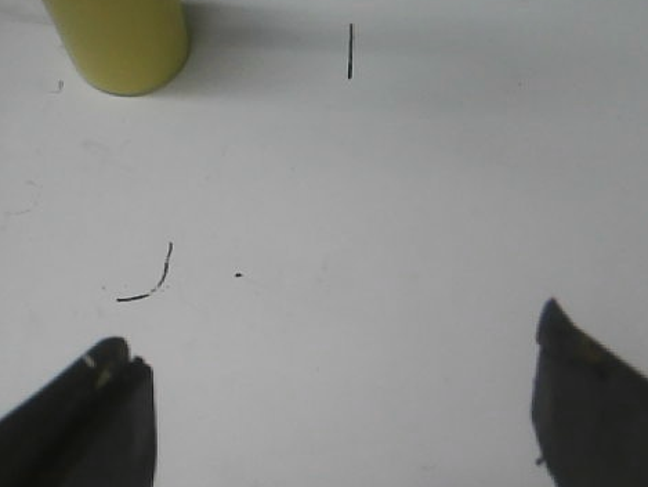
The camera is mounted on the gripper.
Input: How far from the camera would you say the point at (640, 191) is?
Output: ~35.4 centimetres
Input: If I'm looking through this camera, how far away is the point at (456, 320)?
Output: ~32.5 centimetres
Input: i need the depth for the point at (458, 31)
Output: ~38.9 centimetres
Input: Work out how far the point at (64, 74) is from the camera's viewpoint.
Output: ~36.4 centimetres
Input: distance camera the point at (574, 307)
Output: ~32.9 centimetres
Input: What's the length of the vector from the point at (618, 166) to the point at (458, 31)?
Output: ~11.7 centimetres
